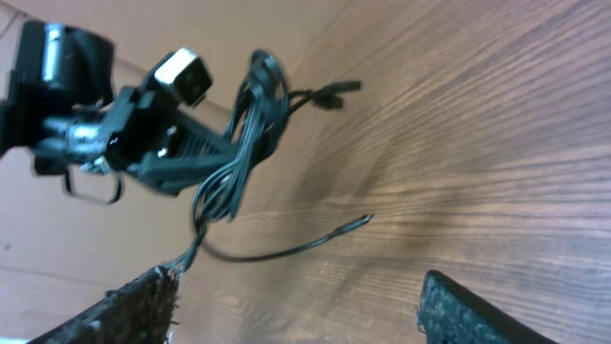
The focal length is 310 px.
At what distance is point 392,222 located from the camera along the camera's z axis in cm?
30.6

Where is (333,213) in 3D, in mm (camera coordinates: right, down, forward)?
(39, 55, 397)

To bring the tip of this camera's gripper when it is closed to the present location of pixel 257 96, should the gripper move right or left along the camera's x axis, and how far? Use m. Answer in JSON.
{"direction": "left", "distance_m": 0.030}

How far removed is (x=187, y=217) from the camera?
97.9 cm

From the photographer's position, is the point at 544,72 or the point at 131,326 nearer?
the point at 131,326

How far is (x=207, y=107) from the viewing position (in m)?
1.07

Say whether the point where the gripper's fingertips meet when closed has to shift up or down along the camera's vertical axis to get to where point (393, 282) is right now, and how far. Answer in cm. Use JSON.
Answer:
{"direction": "down", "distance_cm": 6.7}

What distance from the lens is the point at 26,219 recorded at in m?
0.77

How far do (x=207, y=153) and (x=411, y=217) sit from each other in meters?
0.19

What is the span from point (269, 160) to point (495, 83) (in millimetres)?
463

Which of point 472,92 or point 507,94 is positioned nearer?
point 507,94

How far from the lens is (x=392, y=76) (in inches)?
15.20

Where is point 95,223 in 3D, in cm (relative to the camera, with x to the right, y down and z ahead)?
(-56.8, 14.4, 84.4)

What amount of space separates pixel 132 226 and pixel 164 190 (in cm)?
72.5

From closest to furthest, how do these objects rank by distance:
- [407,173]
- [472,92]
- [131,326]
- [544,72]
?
[131,326] < [544,72] < [472,92] < [407,173]

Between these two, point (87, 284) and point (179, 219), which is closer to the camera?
point (87, 284)

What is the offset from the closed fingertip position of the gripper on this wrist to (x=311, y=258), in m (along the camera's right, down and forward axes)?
(0.012, 0.080, 0.309)

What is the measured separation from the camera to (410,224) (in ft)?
0.95

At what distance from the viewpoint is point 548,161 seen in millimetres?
207

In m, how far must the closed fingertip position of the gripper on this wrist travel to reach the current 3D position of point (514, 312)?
0.18

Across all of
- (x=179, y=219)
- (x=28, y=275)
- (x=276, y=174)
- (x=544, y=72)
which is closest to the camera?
(x=544, y=72)

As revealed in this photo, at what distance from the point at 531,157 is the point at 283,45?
60.5cm

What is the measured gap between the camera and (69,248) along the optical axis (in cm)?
80.1

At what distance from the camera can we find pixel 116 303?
0.07m

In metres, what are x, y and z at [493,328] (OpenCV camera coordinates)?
(0.038, 0.031, 0.061)

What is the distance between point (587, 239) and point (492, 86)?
14.0 cm

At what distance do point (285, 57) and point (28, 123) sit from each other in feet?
1.85
